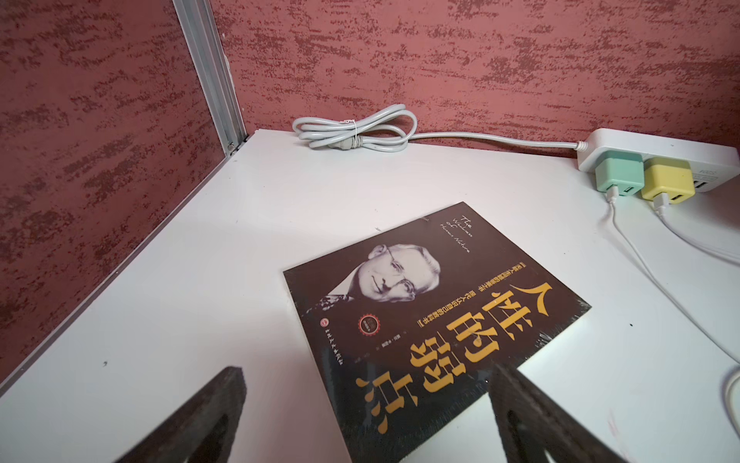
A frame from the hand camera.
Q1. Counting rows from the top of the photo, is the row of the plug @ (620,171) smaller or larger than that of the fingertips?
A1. Smaller.

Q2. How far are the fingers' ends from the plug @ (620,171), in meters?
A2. About 0.409m.

